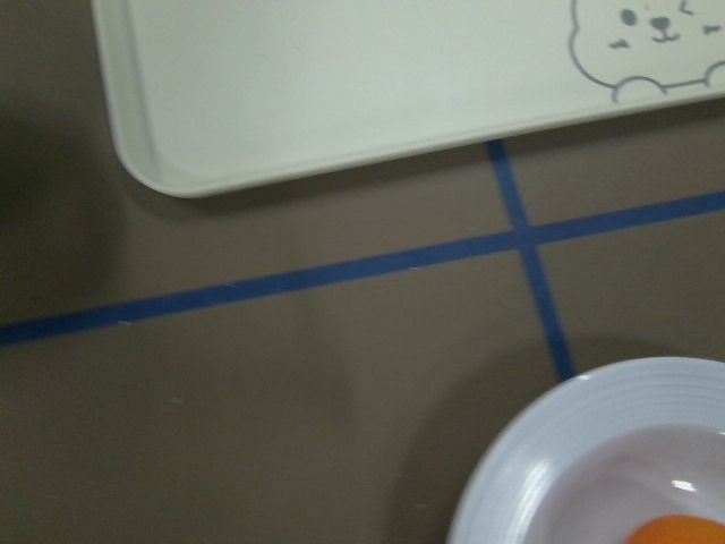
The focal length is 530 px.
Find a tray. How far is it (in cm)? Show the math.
Position in the image: (232, 95)
Opposite edges: (108, 98), (707, 98)
Apparent span = 707 - 108 = 599 px
Actual span ~ 32.2 cm
Depth = focal length * actual span / apparent span = 530 * 32.2 / 599 = 28.5 cm
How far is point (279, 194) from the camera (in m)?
0.274
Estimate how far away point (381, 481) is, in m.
0.249
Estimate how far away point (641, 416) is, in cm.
22.9
